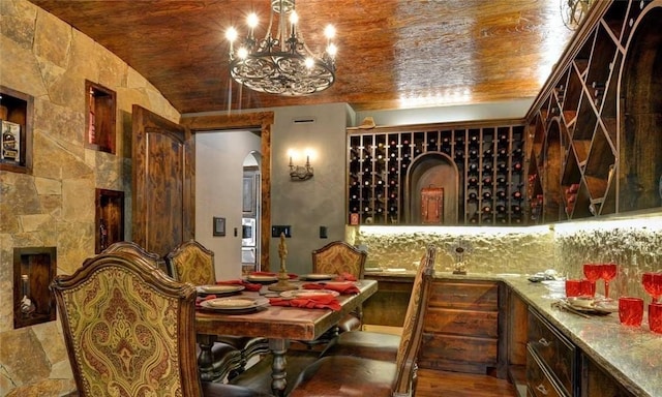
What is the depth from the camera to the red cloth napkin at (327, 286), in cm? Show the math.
Edges: (302, 287), (358, 287)
Actual size across the line of sight ~ 34.8 cm
Size in pixels = 358 - 302 = 56 px
Focal length ~ 410 px
Distance = focal length * actual size / size in pixels = 410 * 34.8 / 56 = 254.8 cm
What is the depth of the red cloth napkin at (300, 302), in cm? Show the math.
Edges: (269, 299), (339, 302)
Actual size across the line of sight ~ 35.7 cm
Size in pixels = sqrt((339 - 269)**2 + (302 - 299)**2) = 70 px
Distance = focal length * actual size / size in pixels = 410 * 35.7 / 70 = 209.1 cm
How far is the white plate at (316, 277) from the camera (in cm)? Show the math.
Edges: (300, 277), (336, 276)
Actual size across the line of sight ~ 26.9 cm
Size in pixels = sqrt((336 - 300)**2 + (277 - 276)**2) = 36 px
Distance = focal length * actual size / size in pixels = 410 * 26.9 / 36 = 306.4 cm
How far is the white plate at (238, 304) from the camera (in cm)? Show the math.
Edges: (199, 303), (269, 304)
Actual size across the line of sight ~ 34.0 cm
Size in pixels = sqrt((269 - 199)**2 + (304 - 303)**2) = 70 px
Distance = focal length * actual size / size in pixels = 410 * 34.0 / 70 = 199.1 cm
